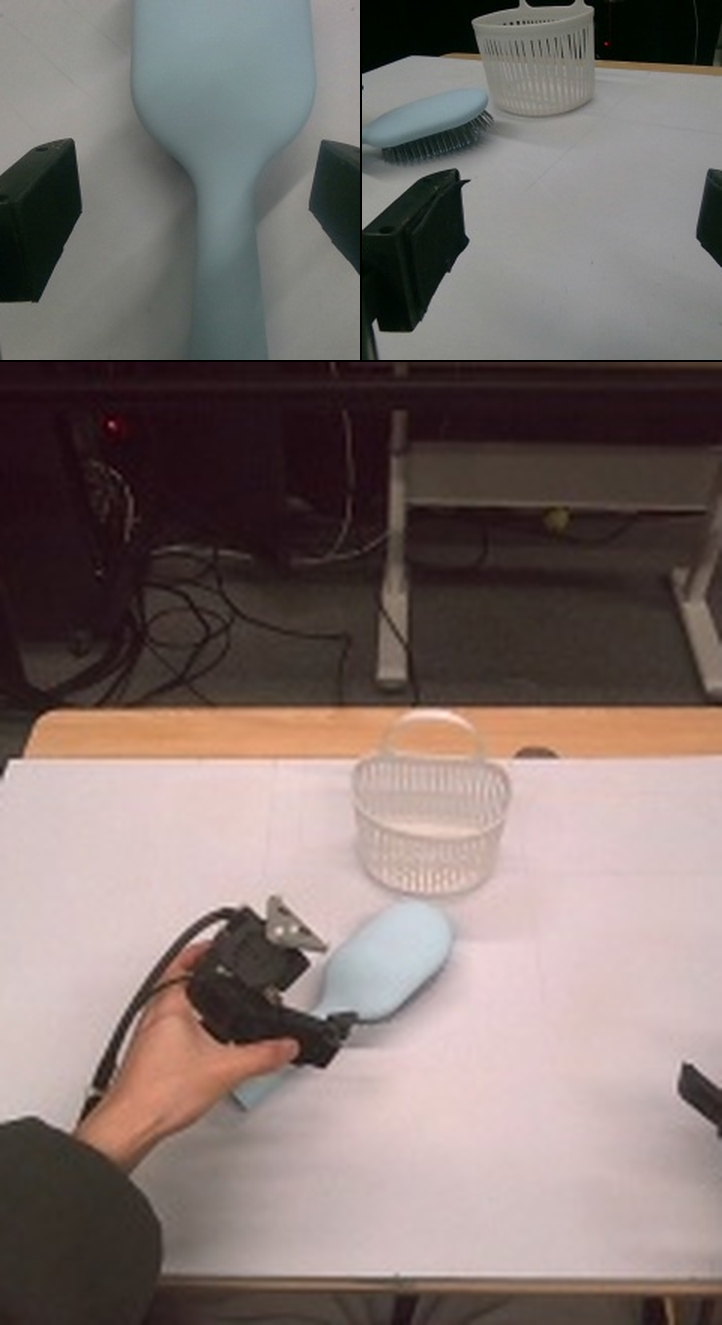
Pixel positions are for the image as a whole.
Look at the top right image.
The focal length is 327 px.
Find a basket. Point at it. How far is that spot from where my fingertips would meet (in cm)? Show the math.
Where the fingertips would meet: pixel (580, 198), depth ≈ 11.2 cm
Basket: pixel (535, 63), depth ≈ 31.3 cm
Ahead = object depth - fingertip depth = 31.3 - 11.2 = 20.1 cm
Right of the fingertips ≈ -2.8 cm
Down from the fingertips ≈ -11.8 cm
Distance = sqrt(ahead^2 + right^2 + down^2) = sqrt(20.1^2 + (-2.8)^2 + (-11.8)^2) = 23.5 cm
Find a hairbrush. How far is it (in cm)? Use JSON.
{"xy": [376, 134], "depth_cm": 28.2}
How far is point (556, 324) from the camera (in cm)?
15.5
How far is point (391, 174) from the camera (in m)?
0.290
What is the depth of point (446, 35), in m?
1.489
